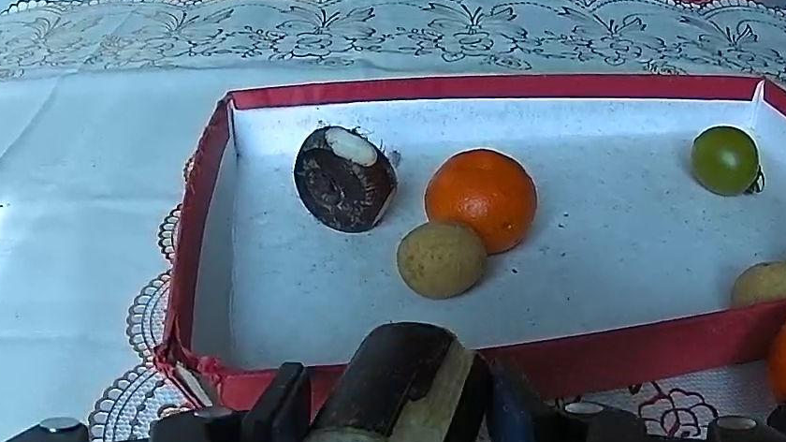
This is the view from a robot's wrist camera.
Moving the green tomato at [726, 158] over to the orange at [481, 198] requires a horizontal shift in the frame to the left.
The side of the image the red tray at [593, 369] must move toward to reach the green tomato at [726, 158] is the right.
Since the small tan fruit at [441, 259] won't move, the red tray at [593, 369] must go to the left in the image to meet it.
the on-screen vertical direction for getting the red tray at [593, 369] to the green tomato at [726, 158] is up
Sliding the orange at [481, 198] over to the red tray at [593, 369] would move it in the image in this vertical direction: down.
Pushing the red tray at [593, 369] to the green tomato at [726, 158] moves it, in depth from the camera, farther
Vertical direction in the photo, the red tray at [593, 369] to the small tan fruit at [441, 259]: up.
